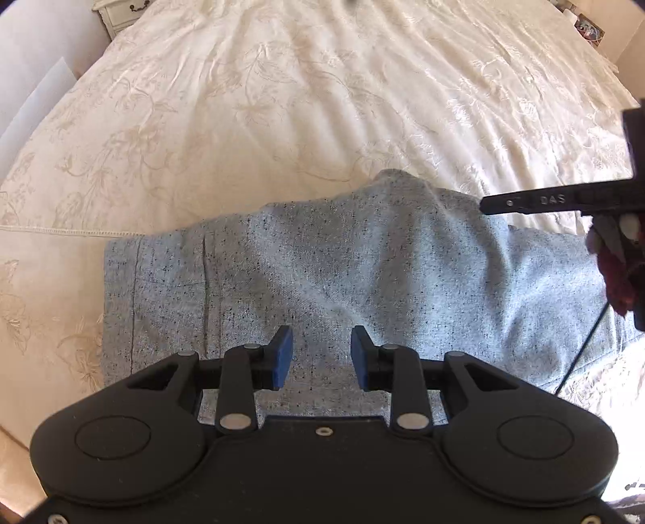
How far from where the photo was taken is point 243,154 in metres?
0.327

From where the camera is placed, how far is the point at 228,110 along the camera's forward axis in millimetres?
351

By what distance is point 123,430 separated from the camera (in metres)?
0.048

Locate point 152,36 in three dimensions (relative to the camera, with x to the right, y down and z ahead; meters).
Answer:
(-0.391, -0.509, 0.436)

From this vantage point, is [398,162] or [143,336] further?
[398,162]

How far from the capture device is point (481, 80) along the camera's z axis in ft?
1.401

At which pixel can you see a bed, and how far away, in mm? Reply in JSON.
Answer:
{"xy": [281, 100], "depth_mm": 362}

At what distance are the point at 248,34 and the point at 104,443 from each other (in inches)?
24.16

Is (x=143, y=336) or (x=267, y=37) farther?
(x=267, y=37)

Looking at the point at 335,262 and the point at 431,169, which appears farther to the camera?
the point at 431,169

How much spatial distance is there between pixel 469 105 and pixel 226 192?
1.289 feet

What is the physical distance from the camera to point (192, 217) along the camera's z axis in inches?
11.70

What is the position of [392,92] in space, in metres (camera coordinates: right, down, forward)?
(0.098, -0.253, 0.384)

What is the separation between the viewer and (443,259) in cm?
25.8

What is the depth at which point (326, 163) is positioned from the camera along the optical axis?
331mm

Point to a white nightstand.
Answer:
(120, 12)

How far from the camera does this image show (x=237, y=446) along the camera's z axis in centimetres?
5.2

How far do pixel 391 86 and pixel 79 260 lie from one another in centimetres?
49.1
